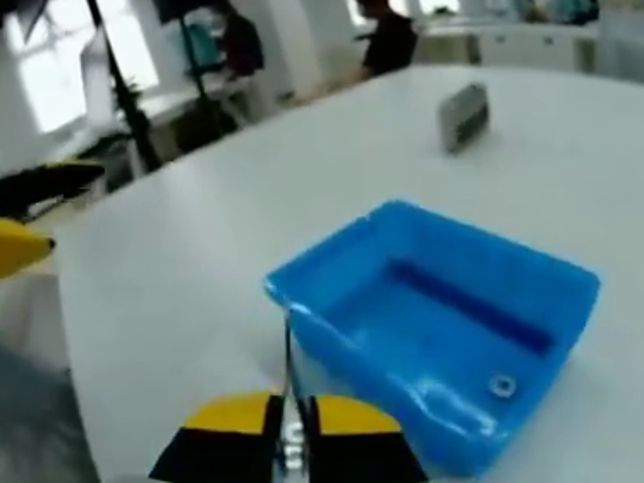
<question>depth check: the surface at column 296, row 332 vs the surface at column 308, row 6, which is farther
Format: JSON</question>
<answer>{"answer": "surface at column 308, row 6"}</answer>
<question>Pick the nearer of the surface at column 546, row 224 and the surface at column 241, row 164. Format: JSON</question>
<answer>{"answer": "surface at column 546, row 224"}</answer>
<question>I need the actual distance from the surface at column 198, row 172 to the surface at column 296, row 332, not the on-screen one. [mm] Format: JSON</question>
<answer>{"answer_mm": 476}</answer>
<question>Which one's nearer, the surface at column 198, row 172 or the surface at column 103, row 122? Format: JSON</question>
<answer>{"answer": "surface at column 198, row 172"}</answer>
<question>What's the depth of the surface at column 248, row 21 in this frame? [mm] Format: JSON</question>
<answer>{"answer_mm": 2205}</answer>
